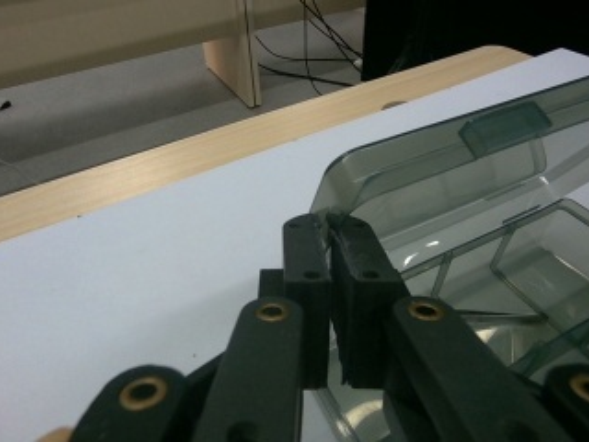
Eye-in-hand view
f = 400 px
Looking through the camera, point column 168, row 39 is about 55 inches away.
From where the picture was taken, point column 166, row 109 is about 62 inches away.
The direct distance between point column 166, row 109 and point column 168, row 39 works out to 11 inches.
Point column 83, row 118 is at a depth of 60 inches.
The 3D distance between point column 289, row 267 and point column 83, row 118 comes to 67 inches.
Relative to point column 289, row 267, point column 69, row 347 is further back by 8 inches.
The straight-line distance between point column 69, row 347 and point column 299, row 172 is 9 inches.
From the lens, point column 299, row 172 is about 14 inches away.
